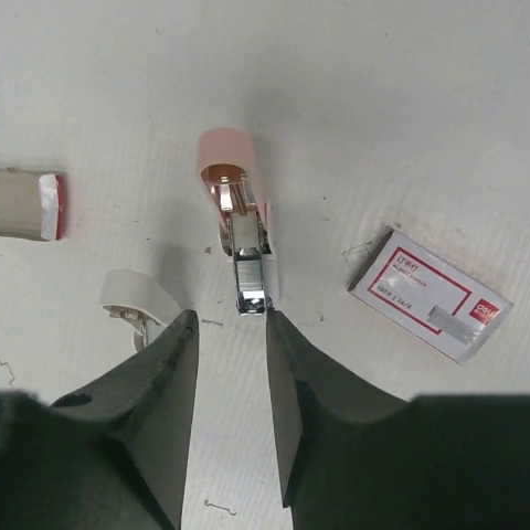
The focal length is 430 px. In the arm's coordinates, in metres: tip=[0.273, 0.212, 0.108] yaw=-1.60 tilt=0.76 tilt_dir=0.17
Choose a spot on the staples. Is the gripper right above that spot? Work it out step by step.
Staples: pixel (1, 202)
Where the gripper would land: (259, 283)
Error right in the image ≈ -0.155 m
Error up in the image ≈ 0.041 m
Image right, in the arm's axes = (cos(yaw), sin(yaw)) = (cos(-1.60), sin(-1.60)) = (-0.029, -1.000)
Image up, in the arm's axes = (-sin(yaw), cos(yaw)) = (1.000, -0.029)
Move = error right × image right + error up × image up = -0.155 × (-0.029, -1.000) + 0.041 × (1.000, -0.029) = (0.045, 0.154) m
New position = tip + move = (0.273, 0.212) + (0.045, 0.154) = (0.318, 0.366) m
Length of the move = √(0.045² + 0.154²) = 0.160 m
Lined up (within 0.02 m)? 0.160 ≥ 0.02, so no
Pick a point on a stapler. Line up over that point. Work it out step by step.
Stapler: pixel (244, 237)
Where the gripper would land: (259, 283)
Error right in the image ≈ -0.008 m
Error up in the image ≈ 0.024 m
Image right, in the arm's axes = (cos(yaw), sin(yaw)) = (cos(-1.60), sin(-1.60)) = (-0.029, -1.000)
Image up, in the arm's axes = (-sin(yaw), cos(yaw)) = (1.000, -0.029)
Move = error right × image right + error up × image up = -0.008 × (-0.029, -1.000) + 0.024 × (1.000, -0.029) = (0.024, 0.007) m
New position = tip + move = (0.273, 0.212) + (0.024, 0.007) = (0.297, 0.219) m
Length of the move = √(0.024² + 0.007²) = 0.025 m
Lined up before the move (within 0.02 m)? 0.025 ≥ 0.02, so no
